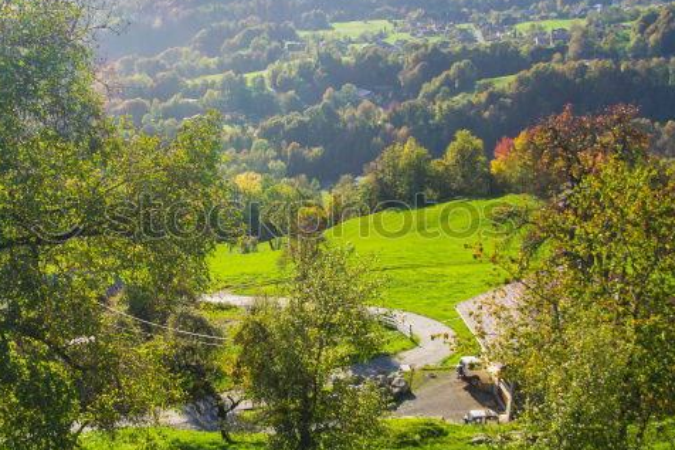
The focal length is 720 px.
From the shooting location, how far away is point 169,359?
3413 cm

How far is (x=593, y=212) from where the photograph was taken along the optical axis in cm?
2509

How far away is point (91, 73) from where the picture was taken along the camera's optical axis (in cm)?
1735

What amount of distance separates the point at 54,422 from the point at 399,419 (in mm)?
22224

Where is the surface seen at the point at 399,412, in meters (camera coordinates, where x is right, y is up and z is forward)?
(3.25, -10.23, 39.79)

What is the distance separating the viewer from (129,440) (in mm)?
30385

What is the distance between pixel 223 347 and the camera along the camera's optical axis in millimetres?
37705

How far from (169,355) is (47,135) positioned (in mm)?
18390

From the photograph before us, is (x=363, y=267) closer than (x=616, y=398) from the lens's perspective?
No

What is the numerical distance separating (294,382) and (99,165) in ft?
23.1

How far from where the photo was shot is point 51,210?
53.0 ft

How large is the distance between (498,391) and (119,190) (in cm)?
2937

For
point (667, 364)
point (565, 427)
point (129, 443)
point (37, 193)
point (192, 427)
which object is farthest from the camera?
point (192, 427)

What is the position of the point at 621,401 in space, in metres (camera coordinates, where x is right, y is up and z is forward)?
(5.82, -3.64, 15.50)

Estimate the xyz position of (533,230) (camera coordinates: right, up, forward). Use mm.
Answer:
(7231, -223, 27677)

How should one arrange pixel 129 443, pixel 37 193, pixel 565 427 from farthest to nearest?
pixel 129 443 → pixel 37 193 → pixel 565 427

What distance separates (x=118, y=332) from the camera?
17776 millimetres

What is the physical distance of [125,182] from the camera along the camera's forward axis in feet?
56.4

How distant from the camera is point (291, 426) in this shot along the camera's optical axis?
53.7 feet

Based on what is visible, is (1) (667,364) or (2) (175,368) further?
(2) (175,368)

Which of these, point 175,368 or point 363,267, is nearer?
point 363,267

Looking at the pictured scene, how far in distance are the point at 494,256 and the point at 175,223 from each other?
41.6 feet

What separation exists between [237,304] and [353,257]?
38.7 m
